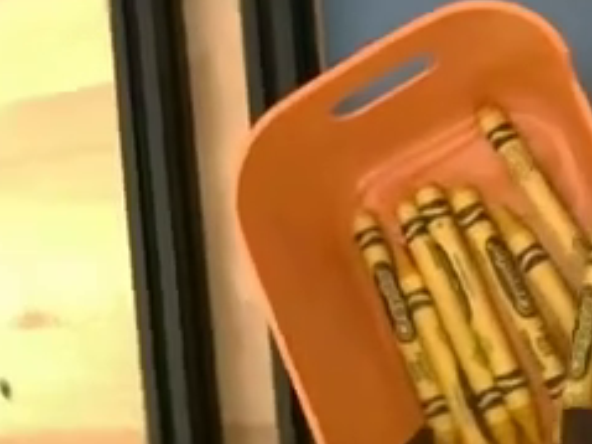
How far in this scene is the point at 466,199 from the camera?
0.258 metres

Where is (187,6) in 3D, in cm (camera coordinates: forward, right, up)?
(32.3, -4.0, 8.1)

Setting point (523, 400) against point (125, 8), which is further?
point (125, 8)

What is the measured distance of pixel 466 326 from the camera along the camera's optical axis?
0.254 meters

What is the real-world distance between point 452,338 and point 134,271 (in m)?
0.122

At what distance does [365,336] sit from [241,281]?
61mm

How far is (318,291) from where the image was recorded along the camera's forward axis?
255 mm

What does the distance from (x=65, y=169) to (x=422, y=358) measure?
0.174 meters

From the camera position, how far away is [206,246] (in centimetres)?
31.1

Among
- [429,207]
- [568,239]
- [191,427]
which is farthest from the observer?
[191,427]

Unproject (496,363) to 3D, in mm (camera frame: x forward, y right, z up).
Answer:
(246, 64, -45)

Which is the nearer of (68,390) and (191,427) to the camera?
(191,427)

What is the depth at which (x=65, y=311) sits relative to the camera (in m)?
0.345

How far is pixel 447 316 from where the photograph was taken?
25.7 cm

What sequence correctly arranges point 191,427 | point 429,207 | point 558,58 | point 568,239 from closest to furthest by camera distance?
point 558,58, point 568,239, point 429,207, point 191,427

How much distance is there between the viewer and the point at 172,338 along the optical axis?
0.298 metres

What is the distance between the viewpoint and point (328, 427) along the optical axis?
0.725ft

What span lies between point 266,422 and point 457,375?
0.259 ft

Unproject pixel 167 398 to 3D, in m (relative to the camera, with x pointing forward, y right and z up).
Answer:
(0.298, -0.047, -0.065)

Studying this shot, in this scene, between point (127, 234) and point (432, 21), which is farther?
point (127, 234)

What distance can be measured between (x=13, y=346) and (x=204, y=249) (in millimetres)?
108

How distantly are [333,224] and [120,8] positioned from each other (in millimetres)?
118

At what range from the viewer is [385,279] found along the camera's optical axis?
0.880 feet
